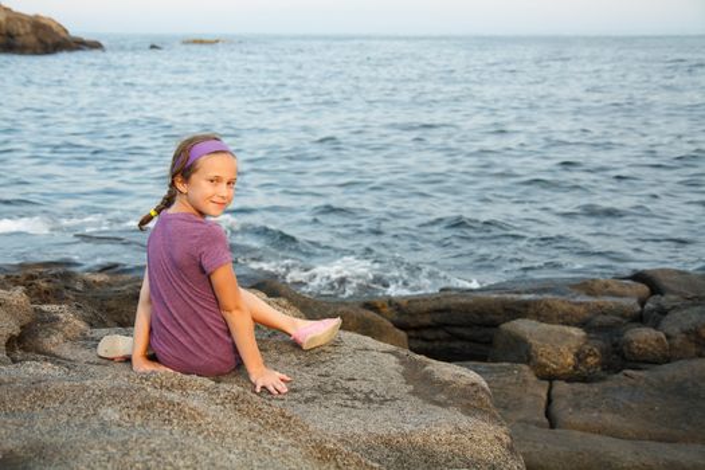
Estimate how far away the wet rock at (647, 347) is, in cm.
593.0
